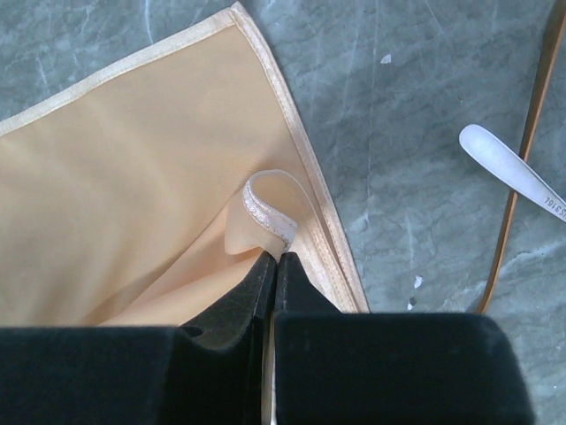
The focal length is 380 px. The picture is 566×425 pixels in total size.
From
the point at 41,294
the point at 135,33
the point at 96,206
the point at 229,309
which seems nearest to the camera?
the point at 229,309

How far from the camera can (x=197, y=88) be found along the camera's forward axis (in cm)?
21.4

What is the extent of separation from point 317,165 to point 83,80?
148 mm

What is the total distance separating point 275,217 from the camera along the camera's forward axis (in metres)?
0.177

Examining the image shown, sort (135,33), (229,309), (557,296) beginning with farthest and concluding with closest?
(135,33), (557,296), (229,309)

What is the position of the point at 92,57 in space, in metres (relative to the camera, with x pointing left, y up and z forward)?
(0.111, 0.090, 0.225)

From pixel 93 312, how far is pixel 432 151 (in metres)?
0.237

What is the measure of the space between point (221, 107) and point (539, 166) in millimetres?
166

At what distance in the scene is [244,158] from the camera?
0.215 m

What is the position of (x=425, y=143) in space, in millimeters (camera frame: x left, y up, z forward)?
(-73, 35, 192)

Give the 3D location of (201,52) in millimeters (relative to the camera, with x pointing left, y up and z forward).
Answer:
(44, 87, 209)

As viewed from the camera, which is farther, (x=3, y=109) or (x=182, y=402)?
(x=3, y=109)

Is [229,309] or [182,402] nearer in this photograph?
[182,402]

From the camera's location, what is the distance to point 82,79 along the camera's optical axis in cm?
22.9

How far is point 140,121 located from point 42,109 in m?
0.067

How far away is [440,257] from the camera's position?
201 mm

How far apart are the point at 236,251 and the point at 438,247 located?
11.0cm

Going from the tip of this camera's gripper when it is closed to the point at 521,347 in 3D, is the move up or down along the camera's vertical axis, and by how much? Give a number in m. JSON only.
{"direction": "down", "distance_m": 0.055}

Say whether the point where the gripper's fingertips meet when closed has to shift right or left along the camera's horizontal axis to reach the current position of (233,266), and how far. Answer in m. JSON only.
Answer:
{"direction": "left", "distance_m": 0.028}

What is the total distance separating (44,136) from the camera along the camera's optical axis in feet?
0.795

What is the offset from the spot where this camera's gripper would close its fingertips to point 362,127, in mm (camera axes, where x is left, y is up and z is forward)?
(-42, 62, 48)

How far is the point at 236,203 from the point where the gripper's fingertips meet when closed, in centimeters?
7.8

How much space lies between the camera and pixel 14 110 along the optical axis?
0.244 meters

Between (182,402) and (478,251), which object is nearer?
(182,402)

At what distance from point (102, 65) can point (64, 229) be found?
0.107 metres

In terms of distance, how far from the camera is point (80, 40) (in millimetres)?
224

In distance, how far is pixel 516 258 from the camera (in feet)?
0.632
